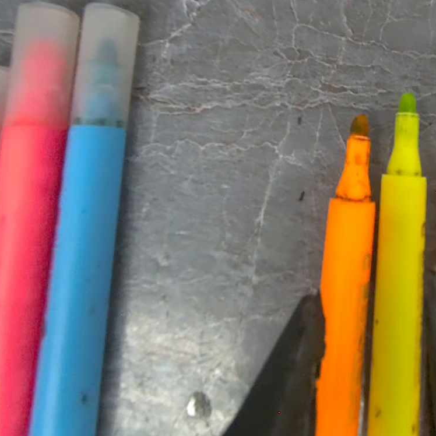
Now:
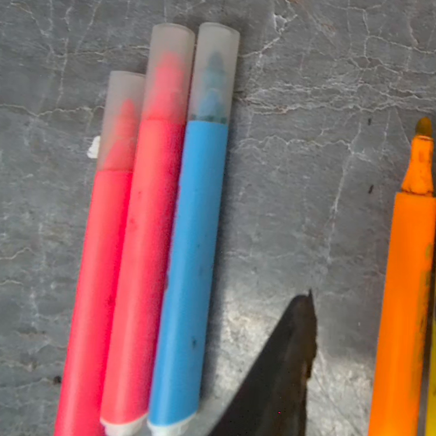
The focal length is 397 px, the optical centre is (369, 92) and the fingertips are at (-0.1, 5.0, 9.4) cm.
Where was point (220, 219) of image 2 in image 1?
[118, 242]
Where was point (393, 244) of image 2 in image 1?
[327, 256]
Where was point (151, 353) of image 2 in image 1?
[24, 418]
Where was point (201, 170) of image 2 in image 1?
[91, 186]
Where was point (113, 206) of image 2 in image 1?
out of view
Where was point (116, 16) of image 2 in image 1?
out of view
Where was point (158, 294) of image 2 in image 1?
[32, 344]
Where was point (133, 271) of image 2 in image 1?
out of view
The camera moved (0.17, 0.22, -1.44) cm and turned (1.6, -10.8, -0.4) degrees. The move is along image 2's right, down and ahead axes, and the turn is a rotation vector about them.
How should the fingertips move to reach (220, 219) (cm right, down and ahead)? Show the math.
In image 1: (118, 242)
Lens distortion: small
Corrected for the turn = (118, 242) rotated by (-1.6, 10.8, 0.4) degrees = (210, 239)
Disparity in y = 239 − 219 = 20 px
Pixels from centre = 239 − 92 = 147 px
Depth = (focal length × move down − pixels from centre × move ahead) ÷ disparity = (397 × 0.22 − 147 × (-1.44)) ÷ 20 = (87.34 − (-211.68)) ÷ 20 = 299.02 ÷ 20 = 15.0 cm
Right of the camera ≈ -5.6 cm
Down from the camera ≈ 4.5 cm
Offset = (right, down, depth) − fingertips = (-5.6, 4.5, 15.0) − (-0.1, 5.0, 9.4) = (-5.5, -0.5, 5.6) cm
Would the fingertips close on that exact spot? no
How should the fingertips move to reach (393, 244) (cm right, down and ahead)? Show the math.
In image 1: (327, 256)
Lens distortion: small
Corrected for the turn = (327, 256) rotated by (-1.6, 10.8, 0.4) degrees = (401, 269)
Disparity in y = 269 − 244 = 25 px
Pixels from centre = 269 − 92 = 177 px
Depth = (focal length × move down − pixels from centre × move ahead) ÷ disparity = (397 × 0.22 − 177 × (-1.44)) ÷ 25 = (87.34 − (-254.88)) ÷ 25 = 342.22 ÷ 25 = 13.7 cm
Right of the camera ≈ 0.8 cm
Down from the camera ≈ 4.9 cm
Offset = (right, down, depth) − fingertips = (0.8, 4.9, 13.7) − (-0.1, 5.0, 9.4) = (0.9, -0.1, 4.3) cm
Would the fingertips close on that exact spot? no
